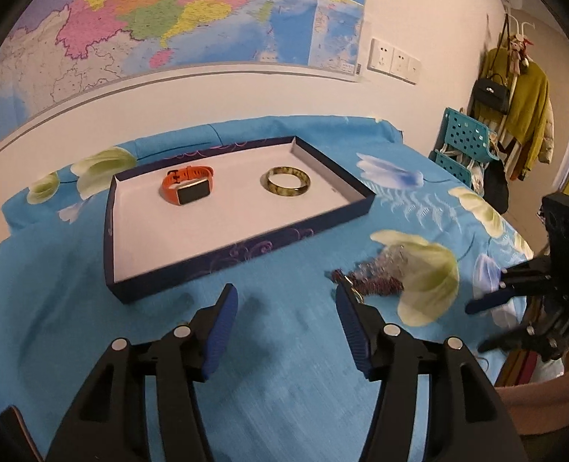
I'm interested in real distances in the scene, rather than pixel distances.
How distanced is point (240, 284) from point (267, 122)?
32.1 cm

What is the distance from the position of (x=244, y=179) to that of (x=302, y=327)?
209 millimetres

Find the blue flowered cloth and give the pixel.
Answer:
[247, 360]

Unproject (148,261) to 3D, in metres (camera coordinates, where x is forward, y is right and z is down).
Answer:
(0.186, -0.130, 0.029)

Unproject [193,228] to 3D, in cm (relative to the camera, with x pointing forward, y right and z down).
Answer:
(22.3, -9.5, -0.2)

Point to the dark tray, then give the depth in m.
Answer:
(247,246), 0.191 m

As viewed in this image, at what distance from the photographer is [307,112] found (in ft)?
1.426

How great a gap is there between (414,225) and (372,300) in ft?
0.481

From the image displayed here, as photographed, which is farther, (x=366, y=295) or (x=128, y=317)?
(x=366, y=295)

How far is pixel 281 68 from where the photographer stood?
1.119 ft

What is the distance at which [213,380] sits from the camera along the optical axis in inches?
4.93

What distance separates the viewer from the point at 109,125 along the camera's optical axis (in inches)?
9.81

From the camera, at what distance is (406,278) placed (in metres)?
0.207

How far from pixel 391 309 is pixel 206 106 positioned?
1.287ft

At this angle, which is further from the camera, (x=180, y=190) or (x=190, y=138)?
(x=190, y=138)

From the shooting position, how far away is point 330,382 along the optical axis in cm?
13.3

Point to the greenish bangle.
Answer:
(288, 182)

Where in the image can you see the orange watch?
(187, 190)

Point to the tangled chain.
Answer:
(372,280)

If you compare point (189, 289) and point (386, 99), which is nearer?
point (189, 289)

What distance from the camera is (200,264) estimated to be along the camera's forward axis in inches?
6.78

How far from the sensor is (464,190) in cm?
37.9
